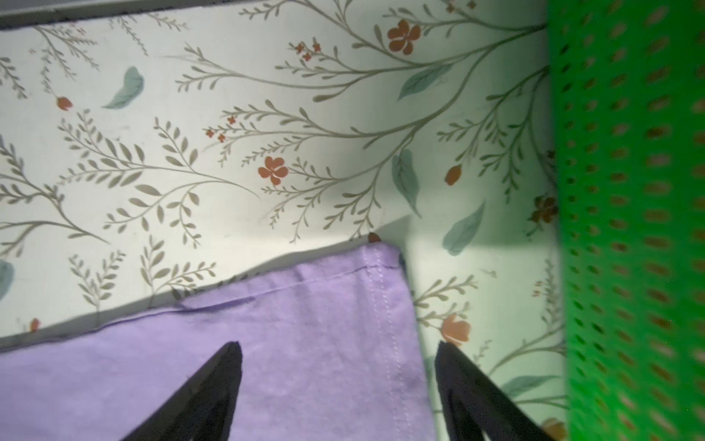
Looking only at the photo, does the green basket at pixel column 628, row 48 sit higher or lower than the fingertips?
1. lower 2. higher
2. higher
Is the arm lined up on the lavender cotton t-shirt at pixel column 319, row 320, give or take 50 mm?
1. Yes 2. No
1. Yes
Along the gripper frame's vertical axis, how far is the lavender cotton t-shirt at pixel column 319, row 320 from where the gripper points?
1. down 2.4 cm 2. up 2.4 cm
1. down 2.4 cm
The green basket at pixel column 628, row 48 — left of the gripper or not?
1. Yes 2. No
2. No
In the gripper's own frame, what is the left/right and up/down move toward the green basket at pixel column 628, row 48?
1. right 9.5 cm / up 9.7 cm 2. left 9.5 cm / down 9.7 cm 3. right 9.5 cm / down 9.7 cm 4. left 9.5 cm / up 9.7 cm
1. right 9.5 cm / up 9.7 cm
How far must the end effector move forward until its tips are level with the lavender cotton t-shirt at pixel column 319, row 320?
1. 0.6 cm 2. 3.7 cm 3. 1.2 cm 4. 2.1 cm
2. 3.7 cm
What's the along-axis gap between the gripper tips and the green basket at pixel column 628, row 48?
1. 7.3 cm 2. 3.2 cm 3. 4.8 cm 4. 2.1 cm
2. 3.2 cm
